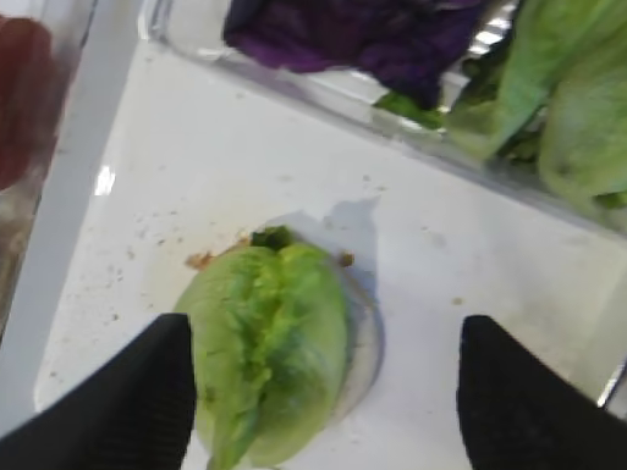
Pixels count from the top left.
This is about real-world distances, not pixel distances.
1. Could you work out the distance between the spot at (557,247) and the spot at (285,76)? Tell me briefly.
133 millimeters
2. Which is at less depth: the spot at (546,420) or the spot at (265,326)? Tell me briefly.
The spot at (546,420), I think.
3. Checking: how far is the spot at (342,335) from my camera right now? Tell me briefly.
Maybe 250 millimeters.
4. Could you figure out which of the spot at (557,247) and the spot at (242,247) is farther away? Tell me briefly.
The spot at (242,247) is further away.
